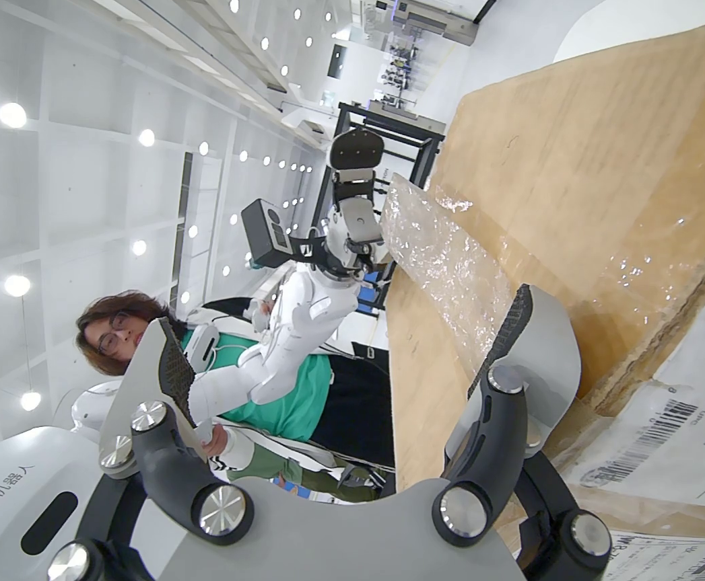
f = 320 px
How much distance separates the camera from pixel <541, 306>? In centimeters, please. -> 8.8
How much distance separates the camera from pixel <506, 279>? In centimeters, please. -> 13.5
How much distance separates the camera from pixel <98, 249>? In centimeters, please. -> 341.9
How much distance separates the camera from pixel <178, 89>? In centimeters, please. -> 384.9
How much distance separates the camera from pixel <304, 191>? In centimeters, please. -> 604.4
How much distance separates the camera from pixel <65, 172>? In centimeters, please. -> 282.0
